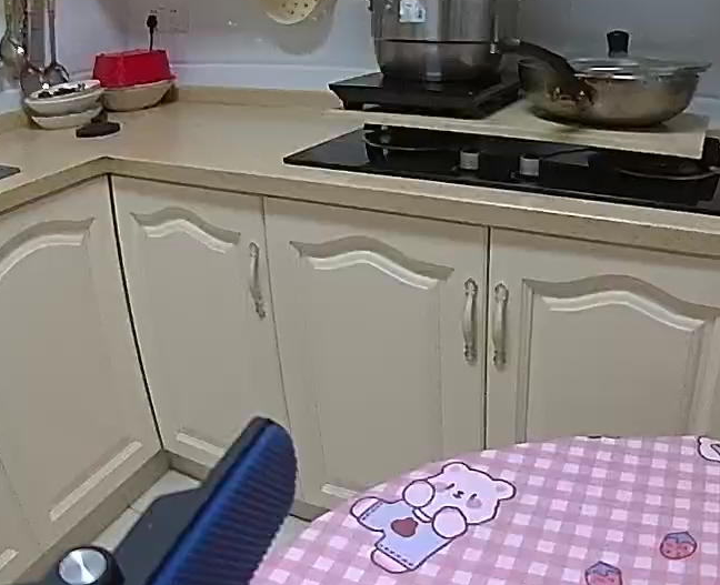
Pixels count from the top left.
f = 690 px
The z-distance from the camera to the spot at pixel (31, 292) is 119.8 cm.
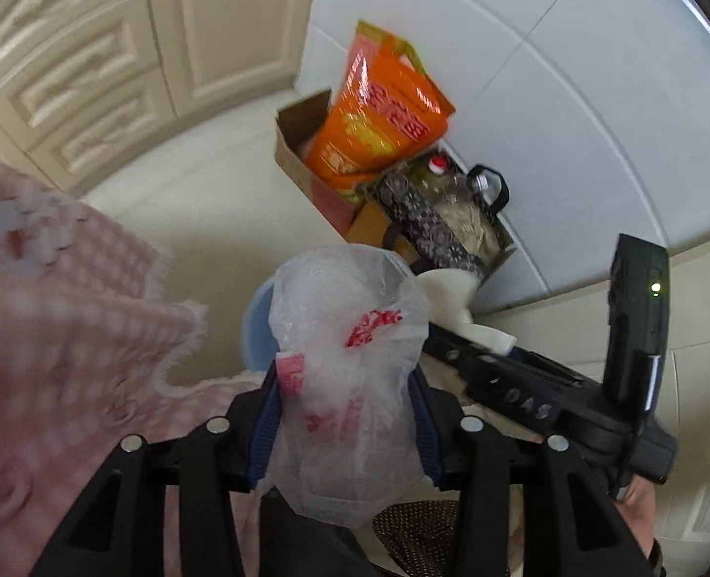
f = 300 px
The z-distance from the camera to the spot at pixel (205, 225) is 70.5 cm.
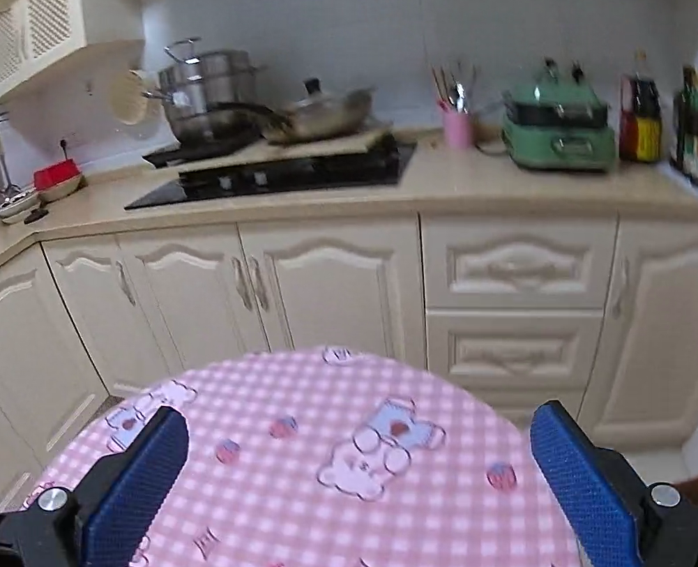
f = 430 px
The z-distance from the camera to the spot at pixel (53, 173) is 148.9 cm.
